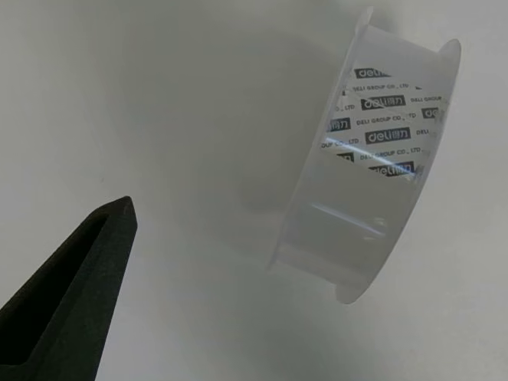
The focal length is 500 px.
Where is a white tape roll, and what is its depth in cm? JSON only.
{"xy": [368, 159], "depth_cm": 14.8}
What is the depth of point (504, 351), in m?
0.254
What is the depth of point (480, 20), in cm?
23.9
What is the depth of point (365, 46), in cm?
15.2
